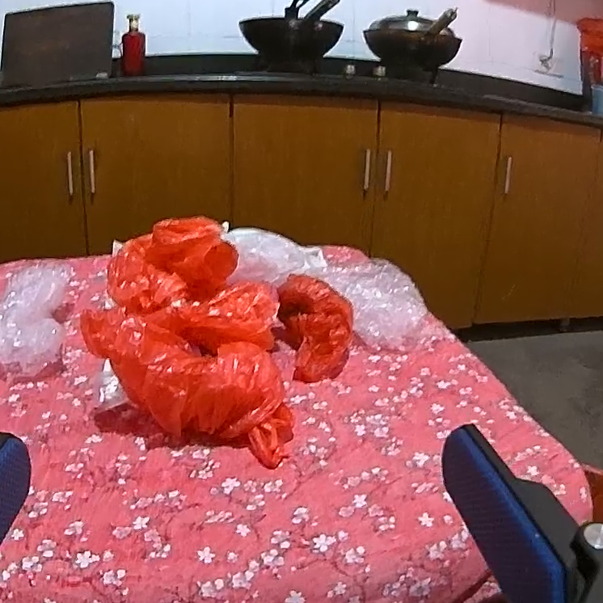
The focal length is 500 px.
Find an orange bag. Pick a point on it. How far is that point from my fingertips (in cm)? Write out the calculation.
Where the fingertips would meet: pixel (237, 420), depth ≈ 13.1 cm
Orange bag: pixel (313, 310), depth ≈ 42.9 cm
Ahead = object depth - fingertip depth = 42.9 - 13.1 = 29.8 cm
Right of the fingertips ≈ 6.5 cm
Down from the fingertips ≈ -1.8 cm
Distance = √(ahead² + right² + down²) = √(29.8² + 6.5² + (-1.8)²) = 30.6 cm
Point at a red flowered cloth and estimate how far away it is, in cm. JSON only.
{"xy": [151, 558], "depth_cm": 23.7}
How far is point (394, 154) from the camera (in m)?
1.214
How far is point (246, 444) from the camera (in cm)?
32.6
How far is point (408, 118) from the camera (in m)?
1.181
